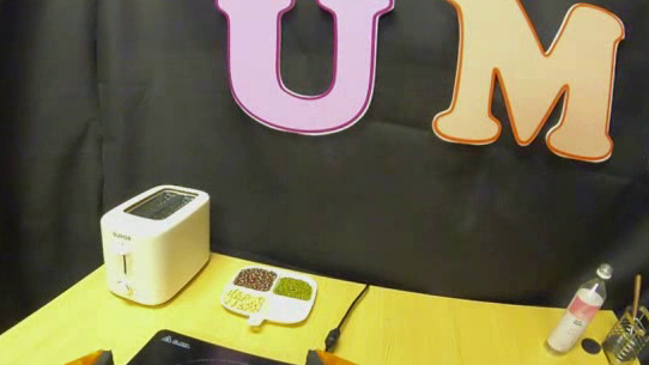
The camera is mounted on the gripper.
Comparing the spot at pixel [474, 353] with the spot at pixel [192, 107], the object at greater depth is the spot at pixel [192, 107].
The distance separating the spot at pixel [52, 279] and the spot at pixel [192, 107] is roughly 20.3 inches.
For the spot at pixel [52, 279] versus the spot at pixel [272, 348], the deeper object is the spot at pixel [52, 279].
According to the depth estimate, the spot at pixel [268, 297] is 24.0 inches from the camera.
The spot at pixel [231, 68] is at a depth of 24.3 inches.
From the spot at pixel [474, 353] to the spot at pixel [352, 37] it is 23.5 inches.
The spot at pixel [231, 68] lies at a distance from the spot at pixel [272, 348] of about 20.3 inches.
